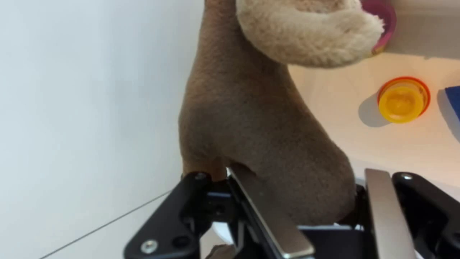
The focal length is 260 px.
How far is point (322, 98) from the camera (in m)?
0.365
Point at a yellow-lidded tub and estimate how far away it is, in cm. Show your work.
Pixel: (401, 104)
Edge pixels: (403, 76), (403, 123)
Size in pixels = 123 - 76 = 47 px
Physical size: about 5.5 cm
Distance = focal length * physical size / size in pixels = 260 * 5.5 / 47 = 30.4 cm
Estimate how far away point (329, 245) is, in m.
0.085
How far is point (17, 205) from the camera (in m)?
0.454
